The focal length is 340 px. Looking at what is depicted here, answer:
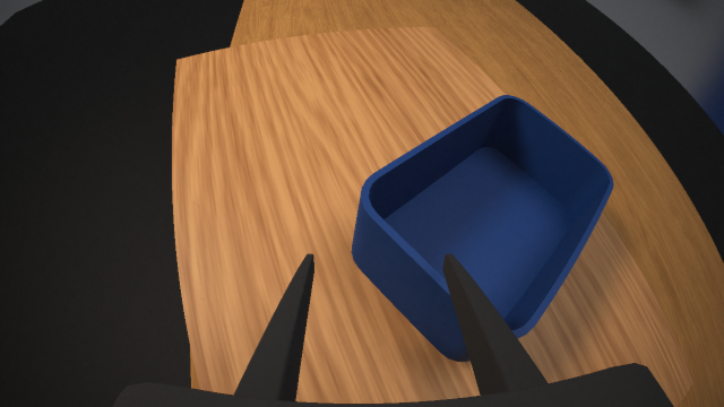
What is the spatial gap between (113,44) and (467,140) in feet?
8.182

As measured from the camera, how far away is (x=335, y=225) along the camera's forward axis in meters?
0.218

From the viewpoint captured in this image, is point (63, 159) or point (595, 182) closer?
point (595, 182)

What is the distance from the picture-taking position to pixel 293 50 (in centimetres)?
34.2

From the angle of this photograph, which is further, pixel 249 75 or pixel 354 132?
pixel 249 75

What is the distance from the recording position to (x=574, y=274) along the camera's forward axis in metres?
0.214

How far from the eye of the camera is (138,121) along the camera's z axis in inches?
49.37

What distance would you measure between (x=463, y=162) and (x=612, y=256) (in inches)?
6.08

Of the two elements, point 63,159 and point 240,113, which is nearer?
point 240,113

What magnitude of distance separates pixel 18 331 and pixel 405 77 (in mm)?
1384

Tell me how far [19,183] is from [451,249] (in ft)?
5.963

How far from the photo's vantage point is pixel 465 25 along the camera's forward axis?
1.457 feet

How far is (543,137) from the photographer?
0.233 metres

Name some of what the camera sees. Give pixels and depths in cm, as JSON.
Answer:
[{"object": "bin", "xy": [481, 215], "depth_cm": 23.2}]

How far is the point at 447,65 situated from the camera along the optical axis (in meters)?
0.357

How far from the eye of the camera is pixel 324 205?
227 mm

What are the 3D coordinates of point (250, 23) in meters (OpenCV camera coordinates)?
(-0.146, -0.236, 0.382)

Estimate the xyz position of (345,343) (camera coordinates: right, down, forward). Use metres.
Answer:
(-0.009, 0.077, 0.175)
